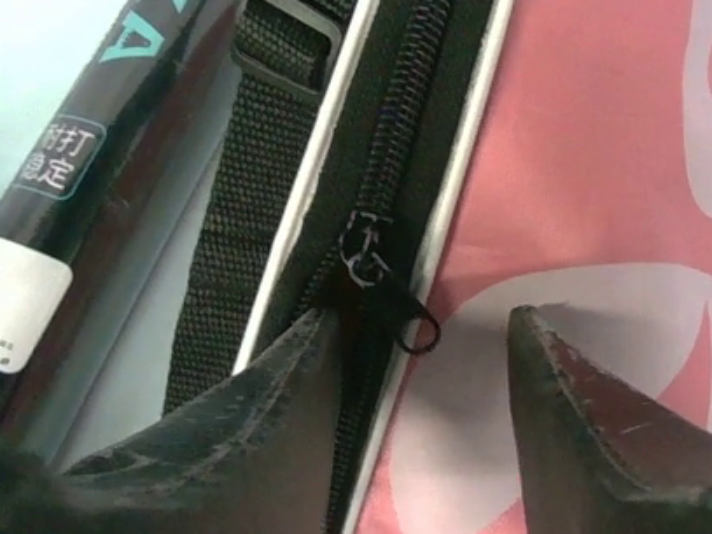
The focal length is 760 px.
Question: Estimate how far from the lens point (371, 443) is. Roughly is fine.
Answer: About 15 centimetres.

Question: From where the camera sits, does point (483, 160) lie nearer than point (572, 461)? Reply YES or NO.
Answer: NO.

Question: Quick sanity check: point (300, 244) more than 20 centimetres out from the camera? Reply YES or NO.
Answer: NO.

Question: I'd like to know the distance between the pink panel near (656, 161) and the strap near (279, 109). Roughly is fine.
Answer: About 8 centimetres.

Question: From this vantage point, how far off is point (481, 79)? Roughly is fine.
Answer: About 13 centimetres.

